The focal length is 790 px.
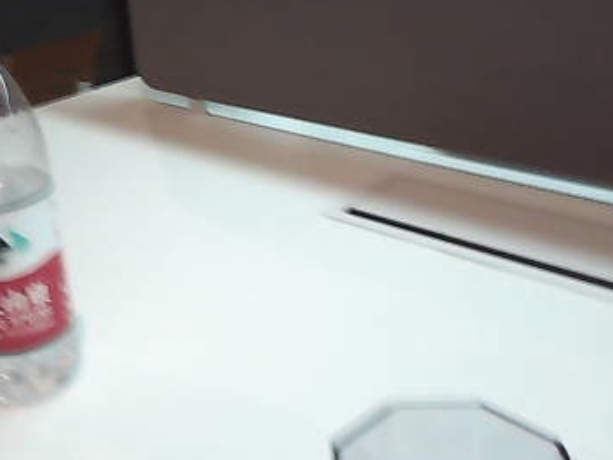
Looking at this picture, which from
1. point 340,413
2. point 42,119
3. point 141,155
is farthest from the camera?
point 42,119

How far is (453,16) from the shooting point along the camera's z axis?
69.7cm

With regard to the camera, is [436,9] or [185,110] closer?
[436,9]

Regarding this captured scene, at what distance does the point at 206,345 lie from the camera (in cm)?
51.3

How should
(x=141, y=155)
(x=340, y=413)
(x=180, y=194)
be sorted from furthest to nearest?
(x=141, y=155) > (x=180, y=194) > (x=340, y=413)

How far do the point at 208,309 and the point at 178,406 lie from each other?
10.6 centimetres

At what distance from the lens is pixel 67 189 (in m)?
0.750

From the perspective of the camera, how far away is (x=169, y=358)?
1.644 feet

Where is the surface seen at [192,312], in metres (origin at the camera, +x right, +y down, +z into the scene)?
(-0.080, 0.058, 0.548)

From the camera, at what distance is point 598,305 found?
55.5cm

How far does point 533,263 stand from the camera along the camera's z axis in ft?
1.989

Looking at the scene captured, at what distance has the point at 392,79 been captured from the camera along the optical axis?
761 millimetres

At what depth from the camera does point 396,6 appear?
28.57 inches

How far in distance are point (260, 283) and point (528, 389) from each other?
0.203m

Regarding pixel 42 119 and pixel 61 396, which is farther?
pixel 42 119

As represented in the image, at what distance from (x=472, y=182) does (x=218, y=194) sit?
9.20 inches

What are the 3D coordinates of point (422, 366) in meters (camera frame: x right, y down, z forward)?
(0.070, 0.084, 0.494)

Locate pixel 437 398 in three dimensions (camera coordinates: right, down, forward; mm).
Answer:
(75, 97, 466)

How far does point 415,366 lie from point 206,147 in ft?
1.394

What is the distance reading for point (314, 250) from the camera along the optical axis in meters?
0.629

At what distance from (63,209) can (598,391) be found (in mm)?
464

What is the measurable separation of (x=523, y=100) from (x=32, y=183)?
43.9 cm

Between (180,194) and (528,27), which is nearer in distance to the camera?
(528,27)
